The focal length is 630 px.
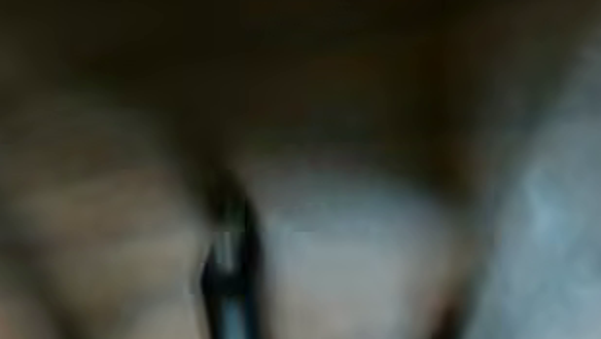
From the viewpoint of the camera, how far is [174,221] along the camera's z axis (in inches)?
2.74

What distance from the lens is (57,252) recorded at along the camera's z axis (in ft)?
0.241

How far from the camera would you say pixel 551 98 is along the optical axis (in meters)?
0.059

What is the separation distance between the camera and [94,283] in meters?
0.078

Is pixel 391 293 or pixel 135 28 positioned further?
pixel 391 293

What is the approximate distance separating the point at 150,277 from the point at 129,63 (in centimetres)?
3.1

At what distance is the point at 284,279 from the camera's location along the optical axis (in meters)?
0.076

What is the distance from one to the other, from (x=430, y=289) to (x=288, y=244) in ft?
0.061

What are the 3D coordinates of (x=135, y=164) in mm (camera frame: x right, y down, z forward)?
(-17, 0, 64)

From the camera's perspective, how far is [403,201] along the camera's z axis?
0.222ft

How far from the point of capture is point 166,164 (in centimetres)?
6.4

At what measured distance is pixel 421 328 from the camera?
83 millimetres

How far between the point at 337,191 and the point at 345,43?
0.057 feet

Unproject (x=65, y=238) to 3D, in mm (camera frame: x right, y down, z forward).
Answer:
(-28, 8, 72)

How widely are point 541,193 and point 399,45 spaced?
0.078 ft

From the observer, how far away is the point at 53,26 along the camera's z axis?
5.3 centimetres

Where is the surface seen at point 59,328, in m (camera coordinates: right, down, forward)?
(-0.034, 0.022, 0.085)

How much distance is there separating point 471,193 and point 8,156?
48mm

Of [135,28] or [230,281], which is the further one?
[230,281]
